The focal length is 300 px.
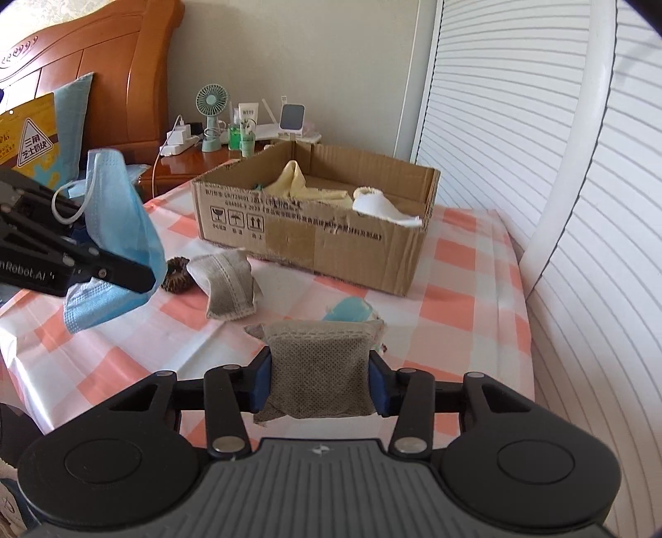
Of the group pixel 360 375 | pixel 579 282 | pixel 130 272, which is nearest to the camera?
pixel 360 375

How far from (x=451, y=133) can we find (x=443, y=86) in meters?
0.183

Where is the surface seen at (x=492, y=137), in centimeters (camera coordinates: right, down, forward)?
(35.7, -30.2, 51.0)

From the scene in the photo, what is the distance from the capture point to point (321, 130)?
3.282 feet

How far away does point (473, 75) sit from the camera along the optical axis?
21.44 inches

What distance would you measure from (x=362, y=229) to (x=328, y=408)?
0.582 ft

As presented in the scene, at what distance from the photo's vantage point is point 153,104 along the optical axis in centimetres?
72.0

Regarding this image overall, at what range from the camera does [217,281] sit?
0.258 meters

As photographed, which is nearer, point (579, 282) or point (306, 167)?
point (579, 282)

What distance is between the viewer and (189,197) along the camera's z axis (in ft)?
1.473

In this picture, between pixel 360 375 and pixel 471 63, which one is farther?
pixel 471 63

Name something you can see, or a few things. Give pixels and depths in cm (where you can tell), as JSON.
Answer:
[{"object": "mask", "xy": [120, 232], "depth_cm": 15.9}, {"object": "grey mesh pouch", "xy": [319, 364]}, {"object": "small fan", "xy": [211, 112], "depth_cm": 77.5}, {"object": "dark furry ball", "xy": [176, 282], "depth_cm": 27.9}]

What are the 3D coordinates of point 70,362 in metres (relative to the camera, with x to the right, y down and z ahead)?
(-0.221, 0.070, 0.200)

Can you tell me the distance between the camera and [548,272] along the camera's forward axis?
0.329 m

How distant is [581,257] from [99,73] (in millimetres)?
1293

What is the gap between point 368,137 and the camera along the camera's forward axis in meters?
1.013

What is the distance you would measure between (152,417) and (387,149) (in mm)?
1147

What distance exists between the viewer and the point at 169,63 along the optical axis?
2.584 feet
